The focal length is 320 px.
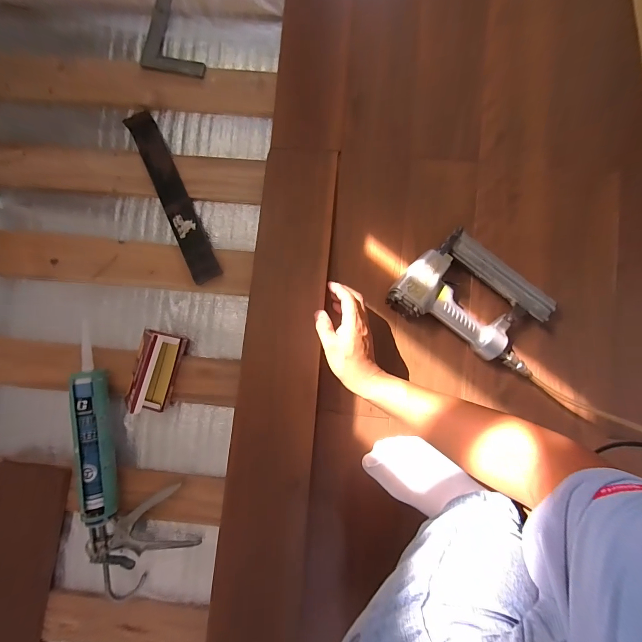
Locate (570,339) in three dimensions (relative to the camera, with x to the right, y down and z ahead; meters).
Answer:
(0.431, 0.033, 0.554)

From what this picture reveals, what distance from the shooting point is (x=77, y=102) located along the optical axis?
60.6cm

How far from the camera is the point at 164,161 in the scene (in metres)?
0.58

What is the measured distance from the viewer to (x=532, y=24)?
56.7cm

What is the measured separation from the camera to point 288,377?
0.51m

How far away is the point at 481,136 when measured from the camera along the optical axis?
560mm

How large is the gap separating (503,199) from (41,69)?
877 millimetres

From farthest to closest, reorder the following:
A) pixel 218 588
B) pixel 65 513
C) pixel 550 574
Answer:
pixel 65 513
pixel 218 588
pixel 550 574

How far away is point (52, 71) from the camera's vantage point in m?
0.60

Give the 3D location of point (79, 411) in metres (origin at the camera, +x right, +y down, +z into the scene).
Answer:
(-0.385, 0.145, 0.511)

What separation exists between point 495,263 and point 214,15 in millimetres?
674

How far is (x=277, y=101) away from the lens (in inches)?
22.36

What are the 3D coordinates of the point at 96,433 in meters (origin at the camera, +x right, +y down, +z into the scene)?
(-0.362, 0.181, 0.517)

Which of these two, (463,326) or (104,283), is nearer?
(463,326)

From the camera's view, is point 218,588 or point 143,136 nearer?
point 218,588

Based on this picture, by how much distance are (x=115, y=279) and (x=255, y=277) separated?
0.27 meters

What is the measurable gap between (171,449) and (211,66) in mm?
703

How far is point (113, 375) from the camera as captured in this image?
1.827ft

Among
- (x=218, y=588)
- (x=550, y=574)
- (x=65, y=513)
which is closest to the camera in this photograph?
(x=550, y=574)

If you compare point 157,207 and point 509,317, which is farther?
point 157,207

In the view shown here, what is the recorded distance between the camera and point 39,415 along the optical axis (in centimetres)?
57.9

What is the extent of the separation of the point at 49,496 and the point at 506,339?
785 millimetres

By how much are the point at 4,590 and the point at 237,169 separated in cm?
81.0
